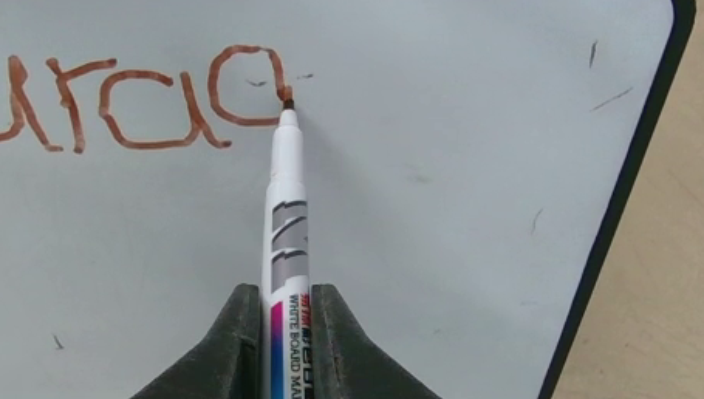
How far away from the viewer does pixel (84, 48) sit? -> 16.8 centimetres
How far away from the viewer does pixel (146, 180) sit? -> 19.2 centimetres
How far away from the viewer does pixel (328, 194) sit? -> 20.5 centimetres
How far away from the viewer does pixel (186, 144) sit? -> 18.8 centimetres
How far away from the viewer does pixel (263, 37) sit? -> 17.5 centimetres
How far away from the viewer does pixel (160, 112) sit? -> 18.2 centimetres
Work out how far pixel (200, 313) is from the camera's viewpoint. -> 22.4 centimetres
